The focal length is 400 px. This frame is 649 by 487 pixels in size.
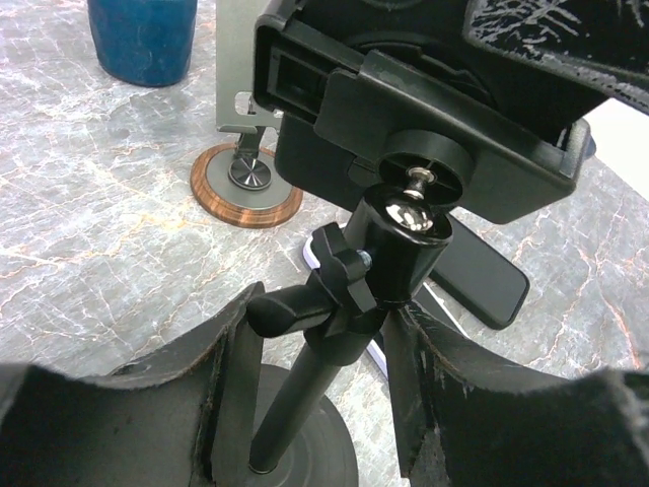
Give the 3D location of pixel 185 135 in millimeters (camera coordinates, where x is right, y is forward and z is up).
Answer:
(-128, 348, 96)

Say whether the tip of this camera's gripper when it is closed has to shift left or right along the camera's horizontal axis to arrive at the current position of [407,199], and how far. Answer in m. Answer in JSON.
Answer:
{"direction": "right", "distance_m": 0.022}

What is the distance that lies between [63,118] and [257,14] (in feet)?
0.598

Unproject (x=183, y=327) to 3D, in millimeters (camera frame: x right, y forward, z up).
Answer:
(-92, 248, -52)

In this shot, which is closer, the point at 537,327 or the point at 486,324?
the point at 486,324

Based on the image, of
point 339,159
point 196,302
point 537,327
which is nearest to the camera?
point 339,159

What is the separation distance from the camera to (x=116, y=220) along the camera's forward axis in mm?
277

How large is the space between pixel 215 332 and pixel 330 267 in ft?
0.107

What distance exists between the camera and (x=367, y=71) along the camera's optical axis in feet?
0.321

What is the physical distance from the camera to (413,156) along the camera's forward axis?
0.109 m

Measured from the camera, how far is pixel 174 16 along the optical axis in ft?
1.076

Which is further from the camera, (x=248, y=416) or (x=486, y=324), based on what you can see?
(x=486, y=324)

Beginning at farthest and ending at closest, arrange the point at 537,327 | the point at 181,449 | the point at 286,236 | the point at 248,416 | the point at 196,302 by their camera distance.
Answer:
the point at 537,327, the point at 286,236, the point at 196,302, the point at 248,416, the point at 181,449

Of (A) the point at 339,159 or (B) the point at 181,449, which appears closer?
(B) the point at 181,449

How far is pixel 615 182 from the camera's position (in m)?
0.582

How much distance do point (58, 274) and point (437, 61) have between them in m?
0.249

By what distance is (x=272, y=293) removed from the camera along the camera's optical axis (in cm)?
10.5

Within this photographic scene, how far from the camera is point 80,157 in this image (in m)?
0.298

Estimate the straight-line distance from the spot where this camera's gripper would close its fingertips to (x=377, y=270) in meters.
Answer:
0.045

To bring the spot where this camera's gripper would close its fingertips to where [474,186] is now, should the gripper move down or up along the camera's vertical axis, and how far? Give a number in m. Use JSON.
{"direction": "up", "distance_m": 0.036}

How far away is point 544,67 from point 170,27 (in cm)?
34.3

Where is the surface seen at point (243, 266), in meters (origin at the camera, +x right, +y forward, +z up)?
(-0.063, 0.289, -0.016)

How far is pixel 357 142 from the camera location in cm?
11.6

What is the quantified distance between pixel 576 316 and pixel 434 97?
36.0 centimetres

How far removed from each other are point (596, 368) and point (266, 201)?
31.8 centimetres

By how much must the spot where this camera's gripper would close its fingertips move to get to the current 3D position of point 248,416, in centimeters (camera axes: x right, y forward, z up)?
(-2.1, -3.9, -2.9)

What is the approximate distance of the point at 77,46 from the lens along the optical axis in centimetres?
37.2
